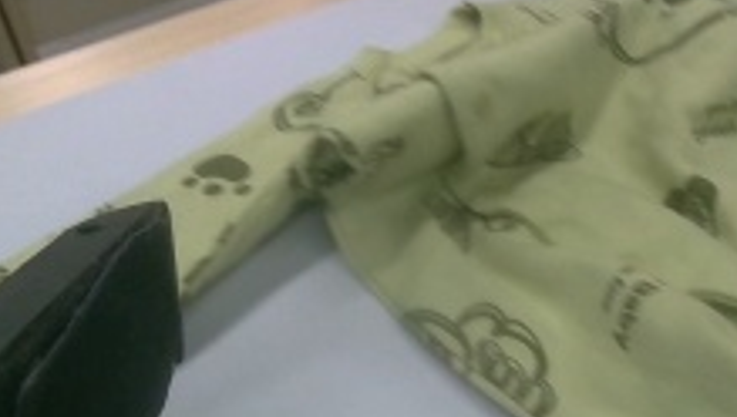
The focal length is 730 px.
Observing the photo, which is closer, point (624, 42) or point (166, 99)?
point (624, 42)

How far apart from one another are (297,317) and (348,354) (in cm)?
2.4

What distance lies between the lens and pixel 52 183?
0.315 m

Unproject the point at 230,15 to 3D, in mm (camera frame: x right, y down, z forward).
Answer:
(-92, -131, 494)

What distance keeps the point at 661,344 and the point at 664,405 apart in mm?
16

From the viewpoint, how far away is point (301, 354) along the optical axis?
230 millimetres

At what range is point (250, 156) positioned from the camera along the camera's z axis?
0.310 meters

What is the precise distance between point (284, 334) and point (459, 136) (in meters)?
0.093

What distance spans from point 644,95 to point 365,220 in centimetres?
12.4

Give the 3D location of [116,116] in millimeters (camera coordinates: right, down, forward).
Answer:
(-119, -44, 354)

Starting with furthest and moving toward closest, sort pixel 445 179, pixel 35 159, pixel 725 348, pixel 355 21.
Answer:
pixel 355 21
pixel 35 159
pixel 445 179
pixel 725 348

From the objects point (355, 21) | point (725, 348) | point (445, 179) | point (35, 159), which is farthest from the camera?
point (355, 21)

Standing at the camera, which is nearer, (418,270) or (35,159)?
(418,270)

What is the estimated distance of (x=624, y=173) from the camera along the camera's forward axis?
0.911 feet

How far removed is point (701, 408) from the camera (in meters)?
0.189

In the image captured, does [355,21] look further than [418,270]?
Yes

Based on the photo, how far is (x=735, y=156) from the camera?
0.285 meters

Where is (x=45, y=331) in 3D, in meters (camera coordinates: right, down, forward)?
(-0.030, 0.011, 0.070)

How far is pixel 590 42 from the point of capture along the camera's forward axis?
0.896 ft

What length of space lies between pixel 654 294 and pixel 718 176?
0.094m

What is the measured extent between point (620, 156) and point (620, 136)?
0.011 metres

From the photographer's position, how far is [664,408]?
0.193m

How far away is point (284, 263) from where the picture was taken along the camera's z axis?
0.263 meters
